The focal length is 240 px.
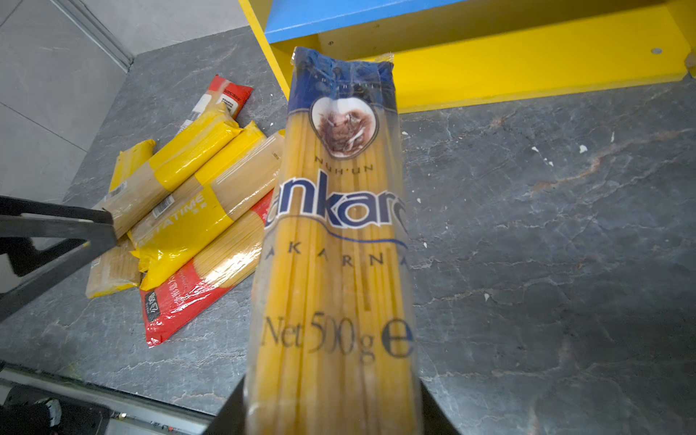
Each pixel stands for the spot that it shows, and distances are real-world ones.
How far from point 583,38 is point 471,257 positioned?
325mm

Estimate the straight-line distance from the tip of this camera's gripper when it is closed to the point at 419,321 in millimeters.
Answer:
208

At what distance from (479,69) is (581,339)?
1.093ft

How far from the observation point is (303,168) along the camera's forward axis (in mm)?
93

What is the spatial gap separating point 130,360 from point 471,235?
19.19 inches

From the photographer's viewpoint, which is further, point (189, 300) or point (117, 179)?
point (117, 179)

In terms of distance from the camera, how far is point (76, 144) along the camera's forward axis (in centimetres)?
61.6

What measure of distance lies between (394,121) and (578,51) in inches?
15.65

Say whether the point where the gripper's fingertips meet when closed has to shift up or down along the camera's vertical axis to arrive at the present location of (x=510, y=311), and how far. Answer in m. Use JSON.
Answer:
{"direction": "down", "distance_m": 0.041}

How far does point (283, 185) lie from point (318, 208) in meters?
0.016

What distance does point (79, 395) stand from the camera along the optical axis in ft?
1.128

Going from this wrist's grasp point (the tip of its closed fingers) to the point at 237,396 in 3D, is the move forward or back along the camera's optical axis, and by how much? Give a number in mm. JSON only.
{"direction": "back", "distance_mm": 28}

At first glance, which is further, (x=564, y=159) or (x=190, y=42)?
(x=190, y=42)

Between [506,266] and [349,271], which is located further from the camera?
[506,266]

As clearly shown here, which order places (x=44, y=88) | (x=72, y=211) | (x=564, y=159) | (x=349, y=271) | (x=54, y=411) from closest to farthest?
(x=349, y=271), (x=72, y=211), (x=564, y=159), (x=54, y=411), (x=44, y=88)

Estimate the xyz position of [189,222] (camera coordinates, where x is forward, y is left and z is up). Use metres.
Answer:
(0.346, 0.204, -0.007)

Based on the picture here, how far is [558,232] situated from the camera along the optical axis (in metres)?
0.266

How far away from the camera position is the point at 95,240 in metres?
0.171

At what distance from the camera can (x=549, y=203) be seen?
27.8cm

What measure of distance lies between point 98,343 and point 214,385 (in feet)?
0.725

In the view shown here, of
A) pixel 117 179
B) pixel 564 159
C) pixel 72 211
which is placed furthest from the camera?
pixel 117 179

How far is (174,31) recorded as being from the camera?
0.638 m

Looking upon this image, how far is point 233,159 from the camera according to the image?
396 mm

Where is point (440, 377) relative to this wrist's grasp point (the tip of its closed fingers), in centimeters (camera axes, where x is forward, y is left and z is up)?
(15.2, -11.0, -10.2)

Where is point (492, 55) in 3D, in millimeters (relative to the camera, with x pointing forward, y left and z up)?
(355, -232, 221)

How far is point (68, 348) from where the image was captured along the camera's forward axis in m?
0.382

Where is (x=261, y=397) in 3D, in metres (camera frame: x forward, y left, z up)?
(0.055, 0.016, -0.038)
